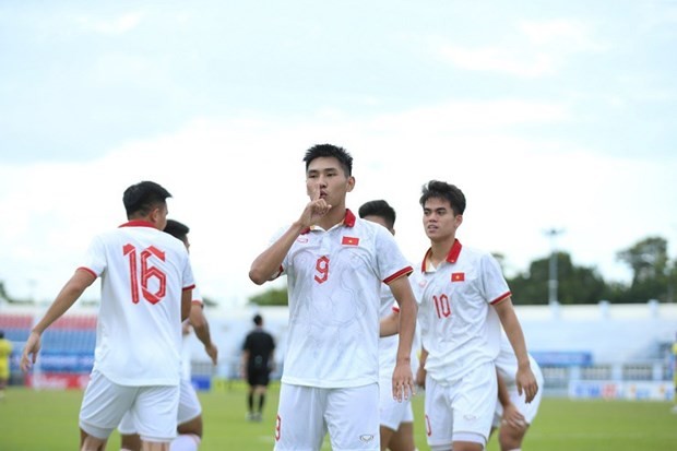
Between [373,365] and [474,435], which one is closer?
[373,365]

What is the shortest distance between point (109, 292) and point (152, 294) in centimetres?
30

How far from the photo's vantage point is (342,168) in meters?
6.87

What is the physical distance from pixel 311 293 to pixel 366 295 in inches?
13.8

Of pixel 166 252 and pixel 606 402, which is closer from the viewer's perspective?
pixel 166 252

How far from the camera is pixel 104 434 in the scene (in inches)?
314

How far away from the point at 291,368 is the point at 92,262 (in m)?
1.77

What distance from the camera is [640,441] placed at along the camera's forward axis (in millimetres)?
18047

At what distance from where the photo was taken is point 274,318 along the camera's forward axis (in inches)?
2362

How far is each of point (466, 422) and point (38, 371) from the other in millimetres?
41512

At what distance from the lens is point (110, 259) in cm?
776

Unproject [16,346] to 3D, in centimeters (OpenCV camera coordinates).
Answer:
(-1547, 583, 5184)

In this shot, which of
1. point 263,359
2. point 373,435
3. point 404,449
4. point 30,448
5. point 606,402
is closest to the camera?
point 373,435

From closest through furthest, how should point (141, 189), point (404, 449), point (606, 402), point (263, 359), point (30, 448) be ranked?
point (141, 189)
point (404, 449)
point (30, 448)
point (263, 359)
point (606, 402)

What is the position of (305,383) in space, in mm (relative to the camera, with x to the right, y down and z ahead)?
(-210, 996, 6781)

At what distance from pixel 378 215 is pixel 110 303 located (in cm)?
298

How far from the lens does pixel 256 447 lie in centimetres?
1591

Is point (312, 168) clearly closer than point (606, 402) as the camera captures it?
Yes

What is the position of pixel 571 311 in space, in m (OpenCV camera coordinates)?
(13.04, 4.82, 60.25)

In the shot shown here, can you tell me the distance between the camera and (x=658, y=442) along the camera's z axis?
1781 centimetres

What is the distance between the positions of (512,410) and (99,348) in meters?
3.58

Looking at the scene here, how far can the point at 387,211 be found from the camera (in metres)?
9.94

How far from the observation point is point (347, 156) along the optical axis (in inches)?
273
